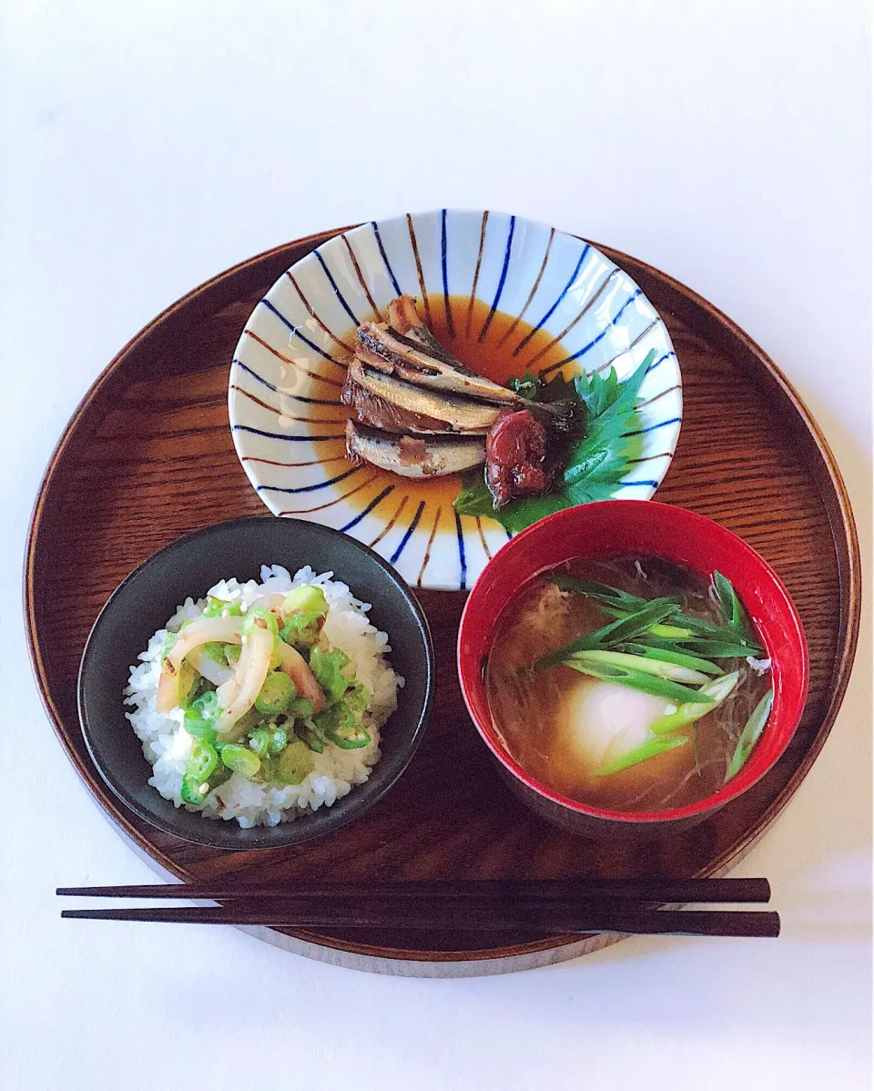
farther target (the striped ceramic plate at pixel (482, 323), the pair of dark wooden chopsticks at pixel (455, 905)): The striped ceramic plate
the red lacquer soup bowl at pixel (638, 543) width across: 11.0 cm
the sliced green onion at pixel (634, 679) max extent: 4.4 cm
measured distance the red lacquer soup bowl at pixel (638, 543) to the sliced green onion at pixel (634, 679): 4.6 cm
estimated 3D distance, the striped ceramic plate at pixel (482, 323) to the pair of dark wooden chopsticks at pixel (455, 905): 24.7 cm
the striped ceramic plate at pixel (482, 323) width, estimated: 16.8 cm
